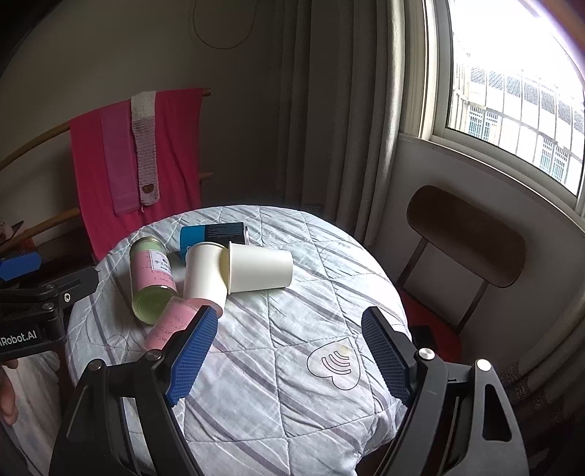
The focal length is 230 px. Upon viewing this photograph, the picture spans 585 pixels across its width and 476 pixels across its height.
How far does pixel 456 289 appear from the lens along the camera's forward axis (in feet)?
2.049

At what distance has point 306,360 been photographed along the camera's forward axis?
23.0 cm

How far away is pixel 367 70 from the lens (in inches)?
22.89

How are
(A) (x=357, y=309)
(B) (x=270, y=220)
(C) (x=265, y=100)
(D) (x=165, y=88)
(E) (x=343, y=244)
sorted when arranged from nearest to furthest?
(A) (x=357, y=309)
(E) (x=343, y=244)
(B) (x=270, y=220)
(D) (x=165, y=88)
(C) (x=265, y=100)

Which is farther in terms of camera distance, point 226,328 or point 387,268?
point 387,268

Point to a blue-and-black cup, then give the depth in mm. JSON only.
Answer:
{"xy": [212, 234], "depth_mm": 341}

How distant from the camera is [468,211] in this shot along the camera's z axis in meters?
0.512

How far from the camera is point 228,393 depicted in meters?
0.191

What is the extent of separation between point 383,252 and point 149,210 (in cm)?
114.3

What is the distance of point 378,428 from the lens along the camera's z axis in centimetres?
19.4

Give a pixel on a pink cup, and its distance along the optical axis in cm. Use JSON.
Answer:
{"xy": [166, 324], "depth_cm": 19.6}

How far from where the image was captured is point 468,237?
1.691 ft

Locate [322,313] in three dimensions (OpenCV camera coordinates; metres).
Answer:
(0.045, 0.082, 0.290)

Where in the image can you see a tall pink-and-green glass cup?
(151, 280)

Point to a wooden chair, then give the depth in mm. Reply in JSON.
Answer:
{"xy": [468, 238], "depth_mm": 517}

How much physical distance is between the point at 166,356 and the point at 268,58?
5.571 ft

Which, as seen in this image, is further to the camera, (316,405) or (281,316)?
(281,316)

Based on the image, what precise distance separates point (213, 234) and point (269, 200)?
4.312 feet

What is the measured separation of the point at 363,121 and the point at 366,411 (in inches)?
33.54

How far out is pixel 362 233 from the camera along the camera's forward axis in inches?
35.70

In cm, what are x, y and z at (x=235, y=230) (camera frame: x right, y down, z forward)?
(-8.5, -3.4, 35.3)
